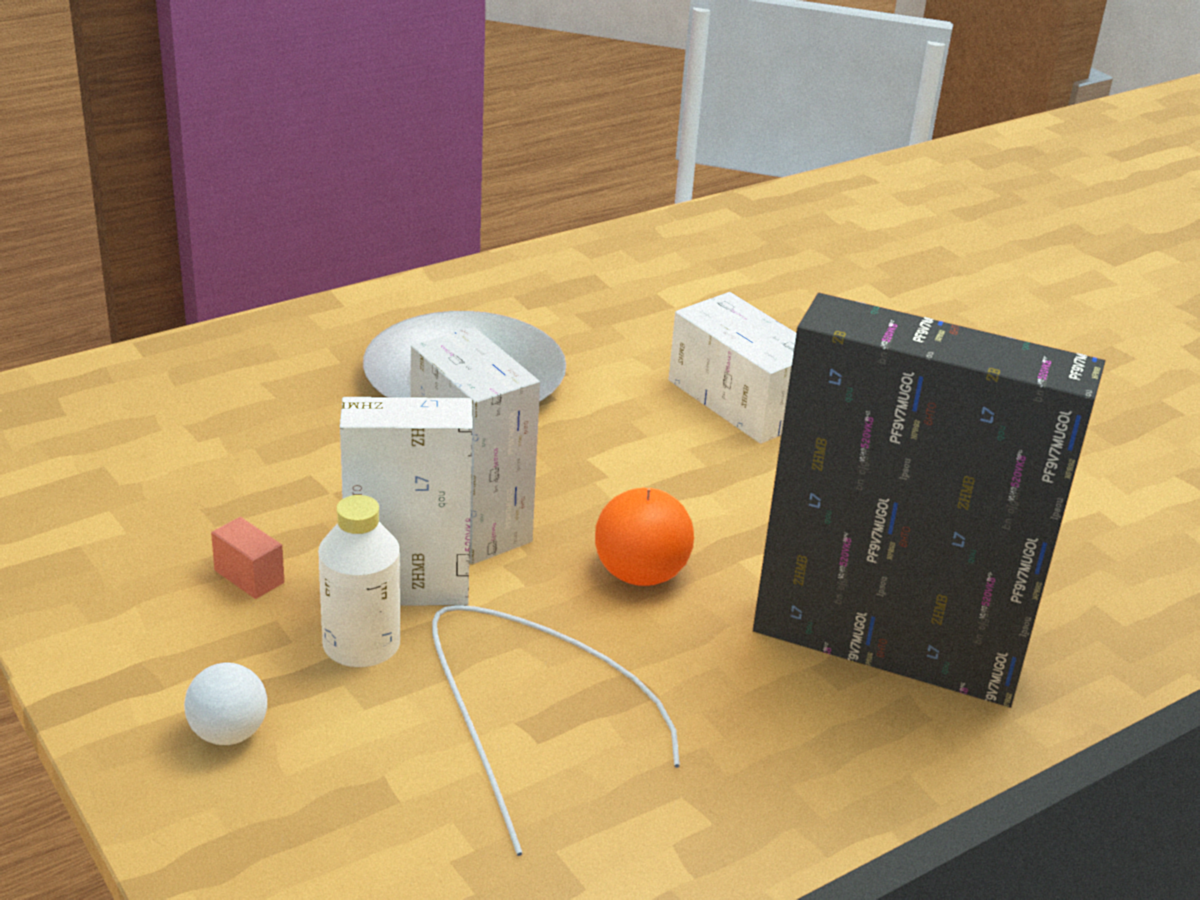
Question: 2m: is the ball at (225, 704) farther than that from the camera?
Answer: no

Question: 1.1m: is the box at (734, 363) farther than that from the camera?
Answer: yes

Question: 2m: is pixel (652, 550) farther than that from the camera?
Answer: no

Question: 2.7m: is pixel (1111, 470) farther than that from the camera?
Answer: no

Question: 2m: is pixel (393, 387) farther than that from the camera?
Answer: no

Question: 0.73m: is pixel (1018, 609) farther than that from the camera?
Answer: yes

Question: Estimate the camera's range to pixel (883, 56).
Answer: Roughly 2.68m from the viewpoint.

